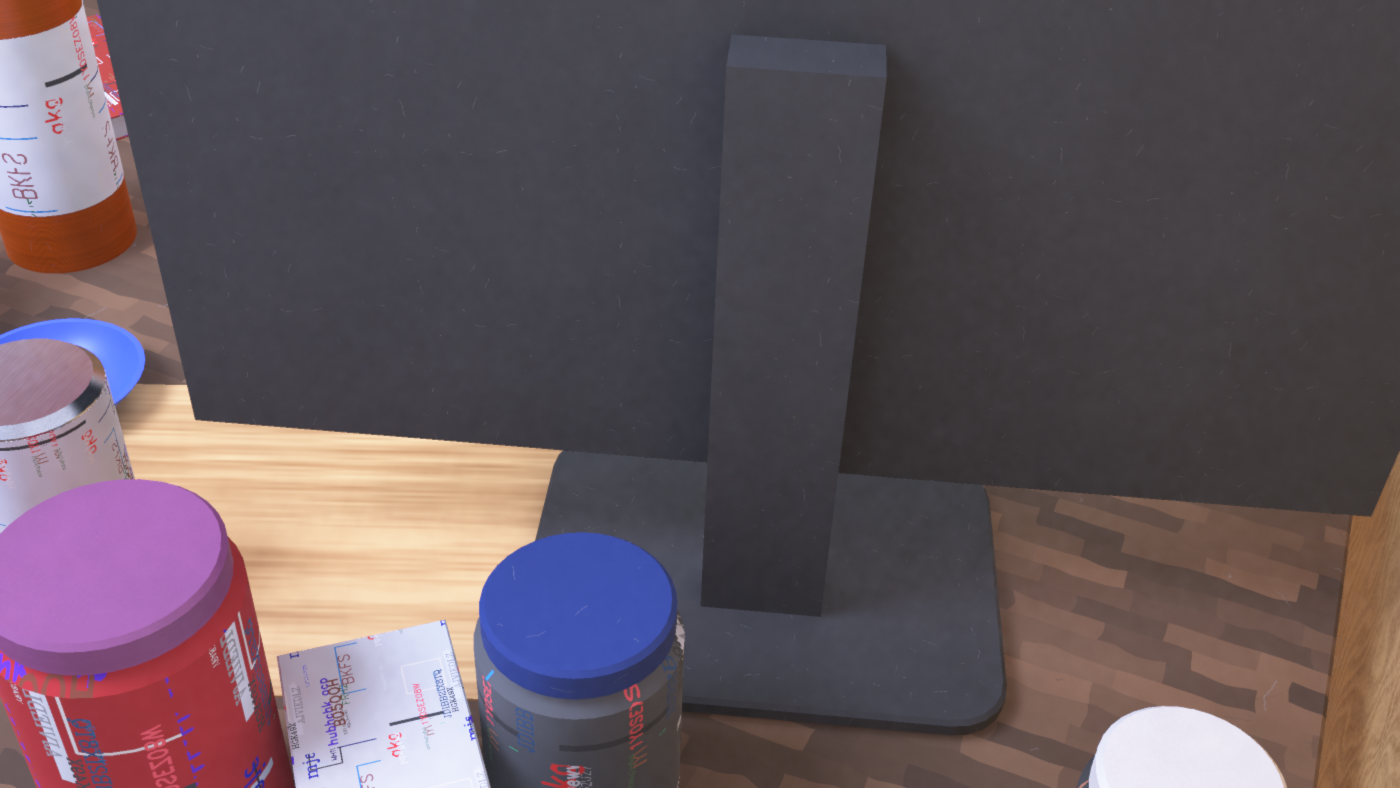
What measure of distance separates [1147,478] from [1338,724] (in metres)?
0.231

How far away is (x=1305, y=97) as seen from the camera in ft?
1.745

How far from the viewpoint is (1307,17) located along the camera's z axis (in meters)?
0.513

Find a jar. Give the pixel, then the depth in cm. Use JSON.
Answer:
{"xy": [580, 667], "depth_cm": 51.8}

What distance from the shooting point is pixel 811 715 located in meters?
0.642

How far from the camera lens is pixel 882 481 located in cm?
75.5

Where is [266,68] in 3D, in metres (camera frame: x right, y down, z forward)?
(-0.162, -0.122, 0.560)

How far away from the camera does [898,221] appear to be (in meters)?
0.578

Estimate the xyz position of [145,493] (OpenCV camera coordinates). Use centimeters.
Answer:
(-19.4, 3.5, 52.5)

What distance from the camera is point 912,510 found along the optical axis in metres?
0.739

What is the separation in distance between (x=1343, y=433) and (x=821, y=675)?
242mm

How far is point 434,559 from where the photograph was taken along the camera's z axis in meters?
0.716

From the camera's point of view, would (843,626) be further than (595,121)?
Yes

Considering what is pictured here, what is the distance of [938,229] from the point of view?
579 mm

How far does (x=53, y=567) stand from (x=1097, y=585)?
463 millimetres

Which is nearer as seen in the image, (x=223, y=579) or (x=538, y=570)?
(x=223, y=579)

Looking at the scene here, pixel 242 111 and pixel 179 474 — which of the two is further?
pixel 179 474

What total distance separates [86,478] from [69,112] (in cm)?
30.3
